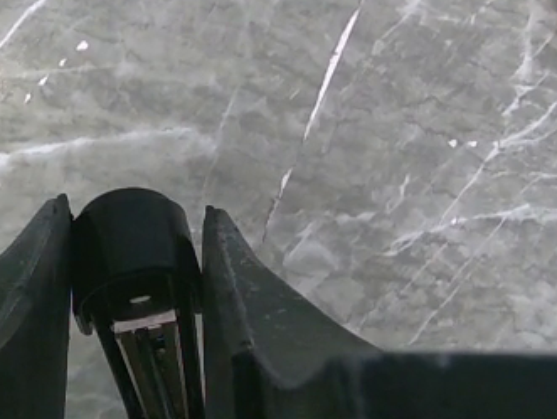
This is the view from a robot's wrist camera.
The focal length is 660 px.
| nearest to cam (the point at column 83, row 233|the point at column 288, row 162) | point at column 83, row 233 |
| camera range gap the point at column 17, row 180 over the point at column 293, row 305 (centimetres) | 14.5 |
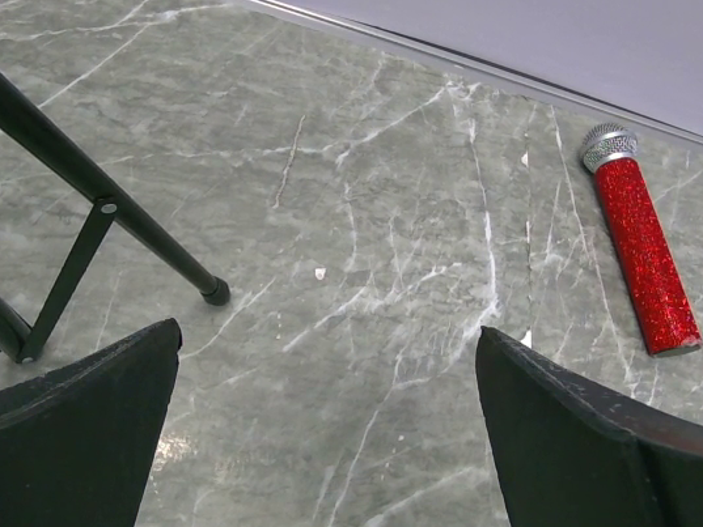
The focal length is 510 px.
| nearest to cam (the point at column 398, row 386|the point at column 170, row 525) | point at column 170, row 525 |
| camera range gap the point at column 32, row 15 over the point at column 170, row 458 (centimetres) | 13.3 |
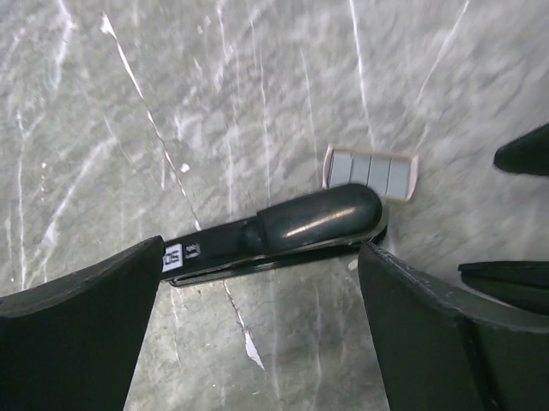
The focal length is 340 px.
| nearest to cam (the point at column 419, row 219|the point at column 434, row 319) | point at column 434, row 319 |
| camera range gap the point at column 304, row 80 over the point at column 368, row 378 (centimetres) | 4.8 |
